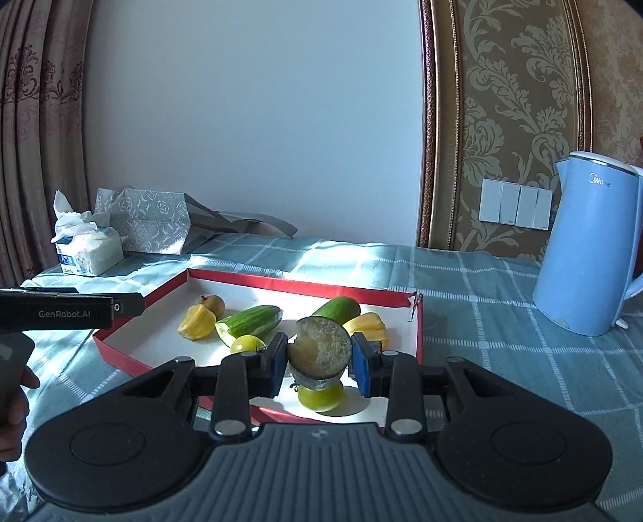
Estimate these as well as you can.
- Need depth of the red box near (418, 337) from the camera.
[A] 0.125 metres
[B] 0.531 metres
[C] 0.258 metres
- C
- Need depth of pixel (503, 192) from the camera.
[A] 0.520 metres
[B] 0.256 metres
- A
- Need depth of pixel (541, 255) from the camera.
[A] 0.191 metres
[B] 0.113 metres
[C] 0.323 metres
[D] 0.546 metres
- D
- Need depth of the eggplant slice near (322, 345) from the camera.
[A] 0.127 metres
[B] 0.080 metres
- A
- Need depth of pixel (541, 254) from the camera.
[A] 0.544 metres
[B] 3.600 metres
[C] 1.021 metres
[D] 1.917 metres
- A
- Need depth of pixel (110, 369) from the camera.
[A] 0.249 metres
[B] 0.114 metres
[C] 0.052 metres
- A
